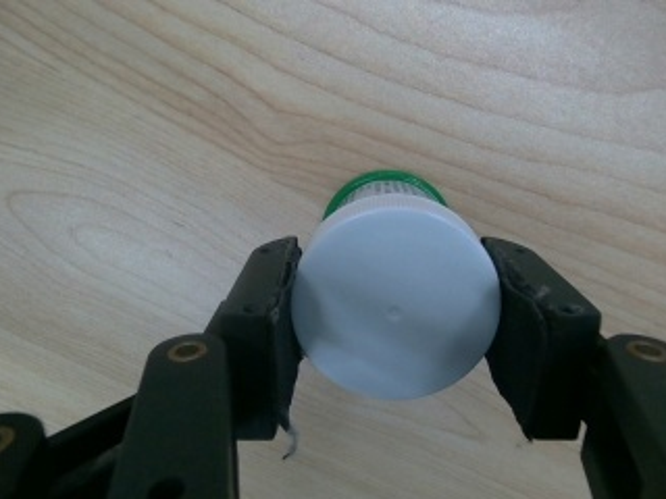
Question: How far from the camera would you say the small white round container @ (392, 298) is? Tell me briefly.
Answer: Roughly 0.073 m.

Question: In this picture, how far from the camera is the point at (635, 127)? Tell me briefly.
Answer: It's about 0.120 m away.

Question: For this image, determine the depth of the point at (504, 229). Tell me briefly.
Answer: I'd say 0.133 m.

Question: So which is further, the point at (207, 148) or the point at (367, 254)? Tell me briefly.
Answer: My answer is the point at (207, 148).

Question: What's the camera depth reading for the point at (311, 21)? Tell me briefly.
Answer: The depth is 0.120 m.

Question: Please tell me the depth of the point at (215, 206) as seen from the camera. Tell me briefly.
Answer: Roughly 0.138 m.

